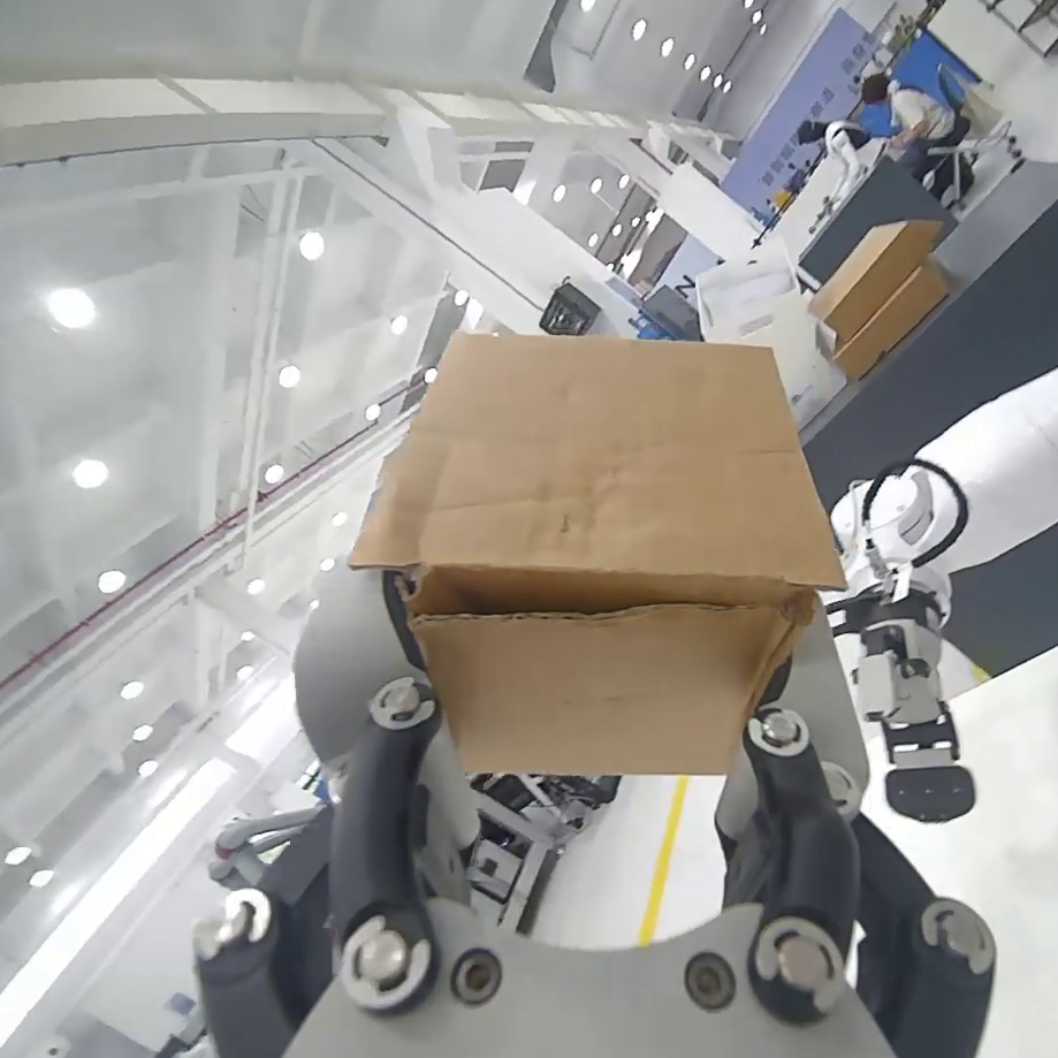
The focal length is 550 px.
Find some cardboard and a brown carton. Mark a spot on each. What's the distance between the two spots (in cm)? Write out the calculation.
Cardboard: pixel (609, 522), depth: about 10.2 cm
Brown carton: pixel (921, 289), depth: about 95.3 cm
Difference in the image plane: about 79.1 cm
Depth difference = 95.3 - 10.2 = 85.1 cm
Straight-line distance = sqrt(difference in the image plane^2 + depth difference^2) = sqrt(79.1^2 + 85.1^2) = 116.2 cm
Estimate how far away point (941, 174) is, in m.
3.684
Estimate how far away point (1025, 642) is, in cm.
119.7
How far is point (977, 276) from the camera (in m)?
0.874
